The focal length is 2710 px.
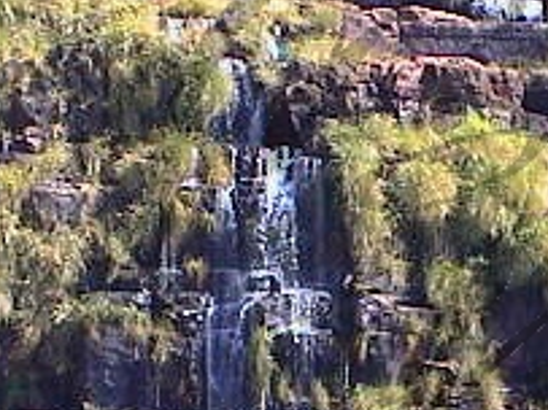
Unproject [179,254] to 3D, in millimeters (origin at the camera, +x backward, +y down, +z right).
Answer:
(-45218, 829, -1561)

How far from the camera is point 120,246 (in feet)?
148

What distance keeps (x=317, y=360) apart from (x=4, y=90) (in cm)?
770

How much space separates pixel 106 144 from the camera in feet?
154

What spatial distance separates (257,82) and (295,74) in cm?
68

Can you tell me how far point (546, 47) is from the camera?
50098mm

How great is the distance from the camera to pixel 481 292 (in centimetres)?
4508

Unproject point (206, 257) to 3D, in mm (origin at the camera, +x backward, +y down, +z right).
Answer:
(-45214, 874, -1116)

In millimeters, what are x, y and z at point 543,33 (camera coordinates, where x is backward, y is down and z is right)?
(-50321, -3196, 5018)

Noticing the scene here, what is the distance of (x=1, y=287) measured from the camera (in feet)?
146

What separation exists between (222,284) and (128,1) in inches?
290

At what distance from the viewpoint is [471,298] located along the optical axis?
44934 millimetres

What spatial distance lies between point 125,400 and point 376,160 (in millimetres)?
6093

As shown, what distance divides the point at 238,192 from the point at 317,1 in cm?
913

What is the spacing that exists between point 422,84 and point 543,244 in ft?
15.0

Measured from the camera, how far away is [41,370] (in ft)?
145

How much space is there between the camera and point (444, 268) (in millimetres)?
45097

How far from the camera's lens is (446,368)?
44.3 meters
